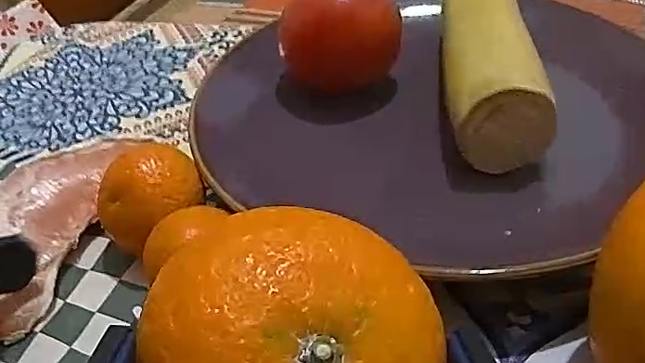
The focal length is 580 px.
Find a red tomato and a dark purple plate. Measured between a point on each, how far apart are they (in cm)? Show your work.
Red tomato: pixel (339, 34), depth ≈ 20.6 cm
Dark purple plate: pixel (611, 150), depth ≈ 17.8 cm
Gap in the image plane ≈ 10.4 cm
Depth gap = 20.6 - 17.8 = 2.8 cm
Total distance = sqrt(gap in the image plane^2 + depth gap^2) = sqrt(10.4^2 + 2.8^2) = 10.8 cm
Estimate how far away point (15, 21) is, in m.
0.67
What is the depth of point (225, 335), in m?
0.10
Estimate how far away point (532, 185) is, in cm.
17.6
